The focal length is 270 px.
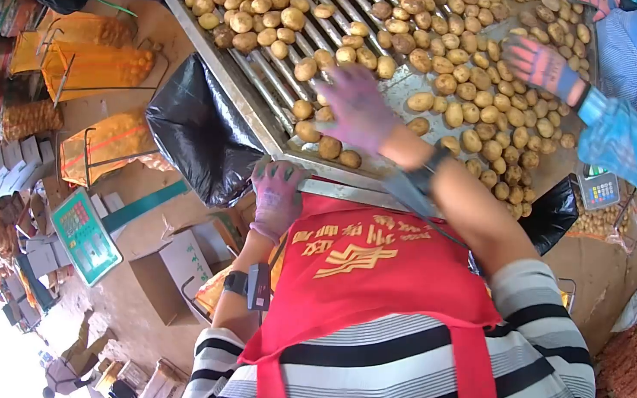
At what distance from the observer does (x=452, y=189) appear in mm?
301

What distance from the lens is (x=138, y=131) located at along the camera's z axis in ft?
3.334

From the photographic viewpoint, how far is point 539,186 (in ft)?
1.592

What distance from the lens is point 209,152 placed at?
2.445 ft

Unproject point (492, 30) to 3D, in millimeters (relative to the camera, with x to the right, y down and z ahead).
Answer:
(370, -364, 394)

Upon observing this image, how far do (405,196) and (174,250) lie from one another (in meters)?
1.136

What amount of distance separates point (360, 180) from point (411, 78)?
0.233 meters

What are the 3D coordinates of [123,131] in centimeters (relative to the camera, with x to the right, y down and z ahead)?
(-88.0, -30.2, 93.5)

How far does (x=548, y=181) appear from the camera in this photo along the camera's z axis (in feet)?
1.557

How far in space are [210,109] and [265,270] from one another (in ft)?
1.846

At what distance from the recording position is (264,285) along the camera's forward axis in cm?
36.0

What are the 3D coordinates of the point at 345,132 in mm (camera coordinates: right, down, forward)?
(40, -99, 387)

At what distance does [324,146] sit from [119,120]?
984mm

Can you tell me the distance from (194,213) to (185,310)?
0.589 meters

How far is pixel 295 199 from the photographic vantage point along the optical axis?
46.4cm

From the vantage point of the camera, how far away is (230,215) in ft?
4.364

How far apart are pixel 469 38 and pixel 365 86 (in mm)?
281

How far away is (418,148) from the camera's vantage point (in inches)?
13.13
